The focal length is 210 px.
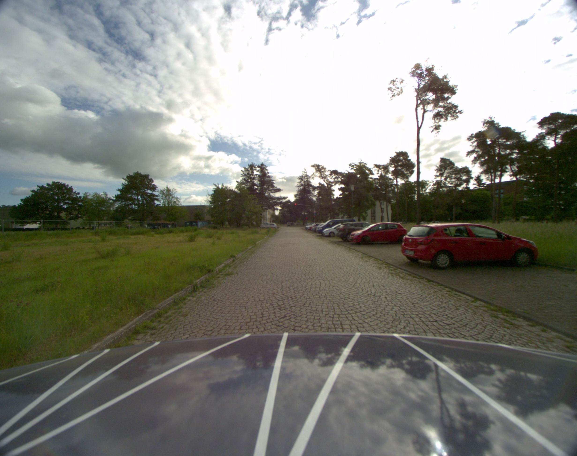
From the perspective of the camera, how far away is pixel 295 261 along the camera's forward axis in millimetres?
9301

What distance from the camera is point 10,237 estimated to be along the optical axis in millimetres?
20055

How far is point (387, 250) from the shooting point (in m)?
12.7

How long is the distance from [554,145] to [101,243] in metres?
68.2

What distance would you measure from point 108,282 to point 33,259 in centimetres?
800

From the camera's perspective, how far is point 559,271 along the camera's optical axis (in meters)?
6.57

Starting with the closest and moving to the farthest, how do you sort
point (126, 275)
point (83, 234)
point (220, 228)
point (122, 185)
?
1. point (126, 275)
2. point (83, 234)
3. point (220, 228)
4. point (122, 185)

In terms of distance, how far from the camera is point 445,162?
6819 cm

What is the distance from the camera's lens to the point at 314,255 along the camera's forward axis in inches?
417

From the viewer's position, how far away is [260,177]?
216 feet

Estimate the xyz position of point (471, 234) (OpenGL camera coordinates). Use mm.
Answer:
(5912, -221, -6965)

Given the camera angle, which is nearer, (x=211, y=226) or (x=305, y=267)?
(x=305, y=267)

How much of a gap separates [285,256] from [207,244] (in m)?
8.24

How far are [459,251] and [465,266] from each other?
59cm

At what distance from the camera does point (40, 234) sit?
2197 cm

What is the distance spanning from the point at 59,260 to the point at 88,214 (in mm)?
81832

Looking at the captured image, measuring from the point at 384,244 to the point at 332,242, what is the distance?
4.19 m

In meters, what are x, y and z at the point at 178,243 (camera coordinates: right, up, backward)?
(-8.72, -1.26, -16.81)

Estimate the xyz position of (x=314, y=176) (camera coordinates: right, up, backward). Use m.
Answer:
(8.12, 16.15, -66.58)

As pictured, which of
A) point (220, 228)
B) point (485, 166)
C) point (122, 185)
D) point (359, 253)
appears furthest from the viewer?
point (122, 185)

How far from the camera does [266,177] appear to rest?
71.1 metres

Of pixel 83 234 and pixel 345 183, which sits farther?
pixel 345 183

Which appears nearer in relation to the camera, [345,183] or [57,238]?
[57,238]
